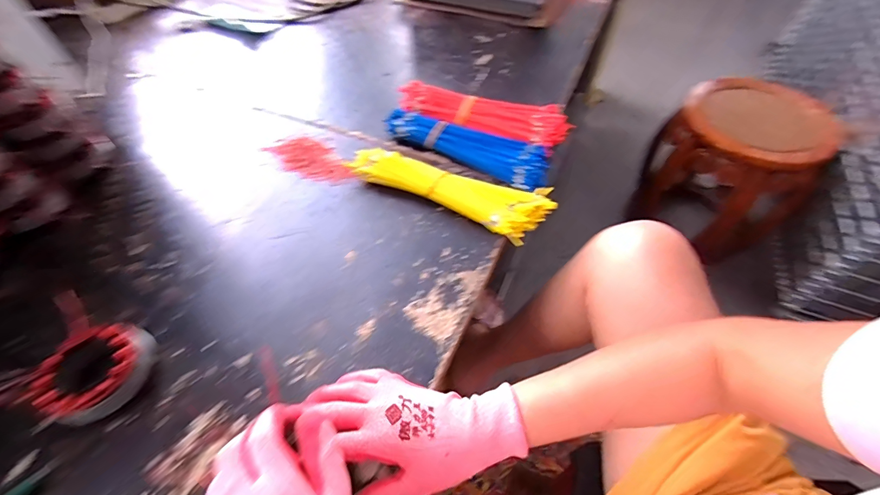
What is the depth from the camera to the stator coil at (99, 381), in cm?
39.3
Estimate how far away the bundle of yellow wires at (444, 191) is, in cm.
52.7
